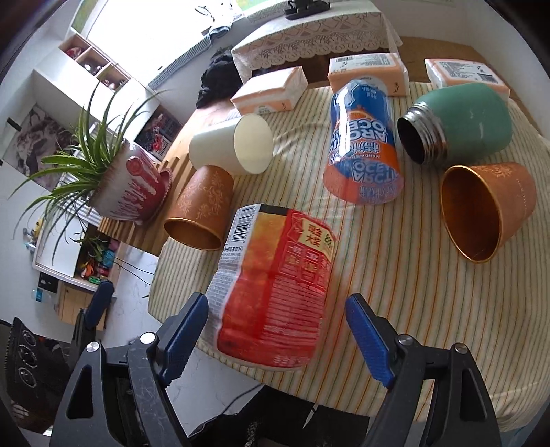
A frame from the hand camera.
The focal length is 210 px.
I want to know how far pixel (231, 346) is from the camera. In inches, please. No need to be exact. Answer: 4
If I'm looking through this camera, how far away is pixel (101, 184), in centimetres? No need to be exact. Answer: 26
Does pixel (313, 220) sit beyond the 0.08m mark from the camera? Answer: yep
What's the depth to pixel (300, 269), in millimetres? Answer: 120
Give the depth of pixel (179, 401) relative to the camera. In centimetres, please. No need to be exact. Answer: 94
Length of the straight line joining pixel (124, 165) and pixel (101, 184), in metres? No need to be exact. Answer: 0.05
